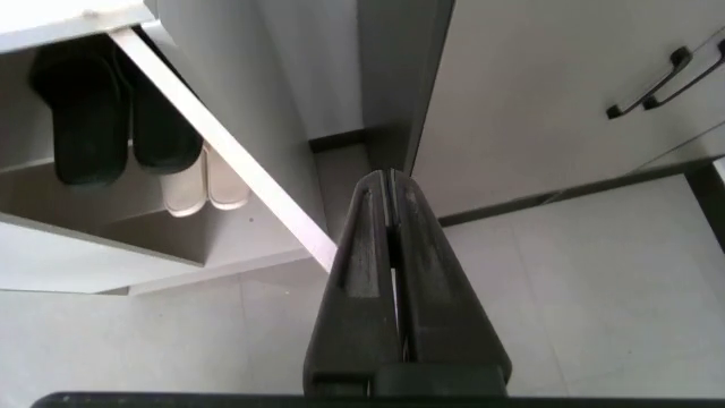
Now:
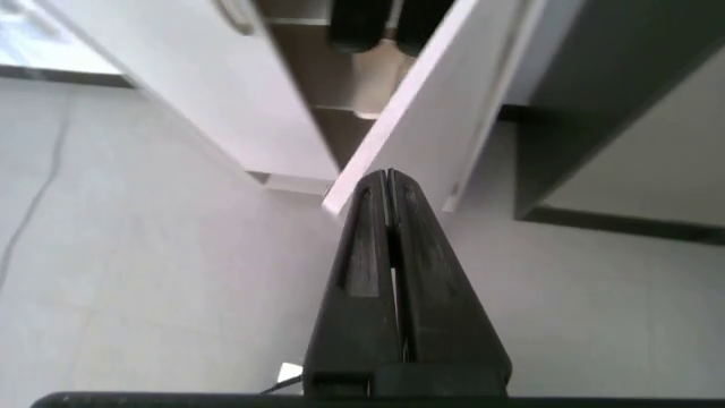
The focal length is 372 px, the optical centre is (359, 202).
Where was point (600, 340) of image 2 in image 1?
[497, 330]
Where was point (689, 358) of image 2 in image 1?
[568, 316]
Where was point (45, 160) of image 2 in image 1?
out of view
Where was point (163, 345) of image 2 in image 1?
out of view
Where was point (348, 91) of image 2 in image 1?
[154, 195]
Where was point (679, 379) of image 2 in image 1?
[566, 338]
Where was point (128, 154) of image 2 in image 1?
out of view
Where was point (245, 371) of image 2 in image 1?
out of view
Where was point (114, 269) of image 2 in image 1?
out of view
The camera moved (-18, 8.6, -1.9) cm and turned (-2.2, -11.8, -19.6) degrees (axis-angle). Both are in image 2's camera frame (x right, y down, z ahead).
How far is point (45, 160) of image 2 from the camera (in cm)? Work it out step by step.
In image 1: out of view, so can't triangulate
Depth ≈ 138.4 cm
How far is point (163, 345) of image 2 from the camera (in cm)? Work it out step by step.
In image 1: out of view, so can't triangulate
Depth ≈ 112.9 cm
